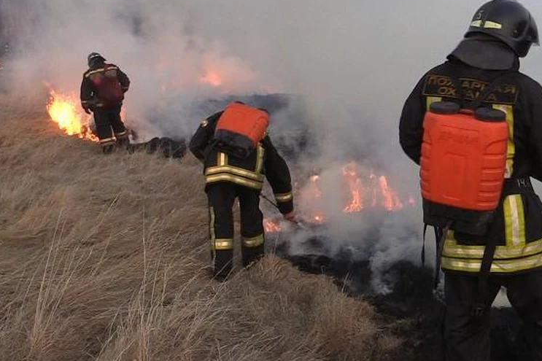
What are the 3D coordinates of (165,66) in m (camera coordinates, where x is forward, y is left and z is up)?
(12.85, 2.54, 2.74)

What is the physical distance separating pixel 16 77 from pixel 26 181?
10.0 m

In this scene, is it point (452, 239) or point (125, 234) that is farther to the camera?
point (125, 234)

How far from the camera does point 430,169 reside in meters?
2.15

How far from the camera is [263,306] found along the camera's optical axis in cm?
344

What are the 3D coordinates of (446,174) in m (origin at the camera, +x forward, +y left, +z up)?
(2.11, -0.71, 0.02)

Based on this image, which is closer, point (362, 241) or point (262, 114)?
point (262, 114)

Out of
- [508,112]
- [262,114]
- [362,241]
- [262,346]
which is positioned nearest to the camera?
[508,112]

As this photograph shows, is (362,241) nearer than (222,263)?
No

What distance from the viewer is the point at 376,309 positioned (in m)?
3.78

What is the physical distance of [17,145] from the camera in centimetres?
778

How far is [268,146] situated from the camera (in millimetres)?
4044

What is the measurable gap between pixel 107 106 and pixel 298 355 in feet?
21.0

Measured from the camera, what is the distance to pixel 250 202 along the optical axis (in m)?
4.08

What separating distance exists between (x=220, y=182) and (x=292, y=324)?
1163 mm

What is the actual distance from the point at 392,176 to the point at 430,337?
9.34ft

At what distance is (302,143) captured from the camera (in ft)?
26.3

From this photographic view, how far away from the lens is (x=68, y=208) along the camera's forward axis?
4690 mm

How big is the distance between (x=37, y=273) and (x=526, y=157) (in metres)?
2.93

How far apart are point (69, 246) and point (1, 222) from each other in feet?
3.03

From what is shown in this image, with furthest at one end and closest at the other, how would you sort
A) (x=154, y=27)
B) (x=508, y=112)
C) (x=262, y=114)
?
(x=154, y=27) → (x=262, y=114) → (x=508, y=112)

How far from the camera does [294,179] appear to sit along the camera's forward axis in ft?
21.6

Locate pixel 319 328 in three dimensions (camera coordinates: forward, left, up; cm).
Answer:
(321, -30, -89)
